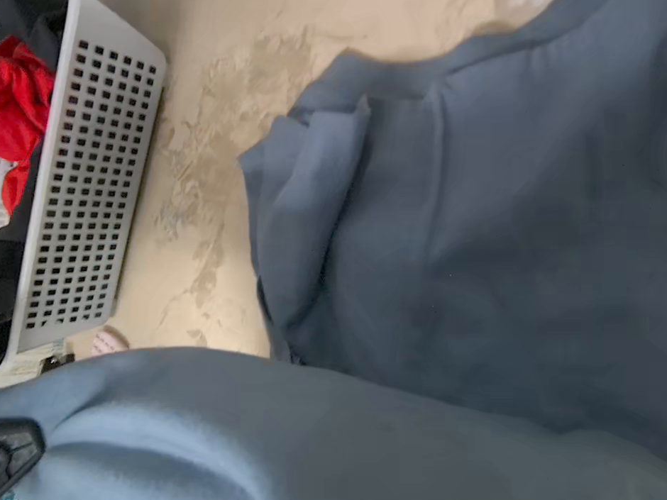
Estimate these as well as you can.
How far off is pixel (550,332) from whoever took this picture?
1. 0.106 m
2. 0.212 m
2
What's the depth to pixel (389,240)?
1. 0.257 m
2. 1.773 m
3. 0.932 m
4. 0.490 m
1
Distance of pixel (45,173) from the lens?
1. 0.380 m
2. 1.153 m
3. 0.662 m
1
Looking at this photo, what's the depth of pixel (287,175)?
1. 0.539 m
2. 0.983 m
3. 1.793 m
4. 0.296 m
4
